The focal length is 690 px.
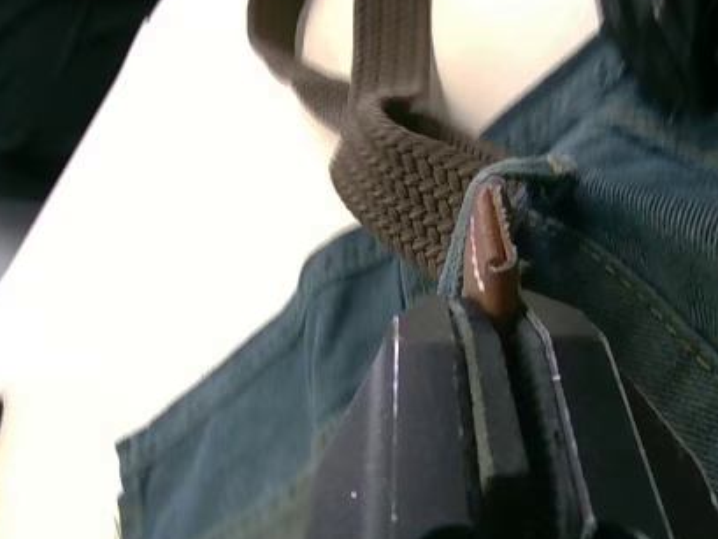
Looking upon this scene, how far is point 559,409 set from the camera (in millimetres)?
64

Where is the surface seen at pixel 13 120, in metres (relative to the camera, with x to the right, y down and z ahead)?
(-0.414, -0.178, 0.886)

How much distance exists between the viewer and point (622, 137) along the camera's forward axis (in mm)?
166

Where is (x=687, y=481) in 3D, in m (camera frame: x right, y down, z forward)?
(0.030, 0.019, 0.059)

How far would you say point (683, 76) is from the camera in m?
0.151

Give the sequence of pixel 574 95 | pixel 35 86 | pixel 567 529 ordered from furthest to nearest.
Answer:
pixel 35 86
pixel 574 95
pixel 567 529

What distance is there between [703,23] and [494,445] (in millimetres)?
126

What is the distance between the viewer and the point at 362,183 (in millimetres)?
207

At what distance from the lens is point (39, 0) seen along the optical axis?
861 millimetres

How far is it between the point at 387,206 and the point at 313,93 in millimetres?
123

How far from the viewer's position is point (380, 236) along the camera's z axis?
19.8cm

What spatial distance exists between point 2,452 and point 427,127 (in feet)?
1.660

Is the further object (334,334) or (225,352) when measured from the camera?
(225,352)

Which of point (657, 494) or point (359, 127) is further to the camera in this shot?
point (359, 127)

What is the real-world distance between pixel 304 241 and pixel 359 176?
0.095 m

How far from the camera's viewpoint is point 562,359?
6.9 cm

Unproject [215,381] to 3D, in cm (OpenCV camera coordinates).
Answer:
(-6.4, 5.1, 31.5)

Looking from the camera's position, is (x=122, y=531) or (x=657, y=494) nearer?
(x=657, y=494)

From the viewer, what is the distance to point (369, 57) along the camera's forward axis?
25.0 cm

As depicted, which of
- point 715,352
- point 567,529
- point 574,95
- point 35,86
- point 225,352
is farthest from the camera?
point 35,86

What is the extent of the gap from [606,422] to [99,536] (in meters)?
0.364

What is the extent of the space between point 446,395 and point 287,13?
0.355 m

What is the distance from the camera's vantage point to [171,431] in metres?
0.332
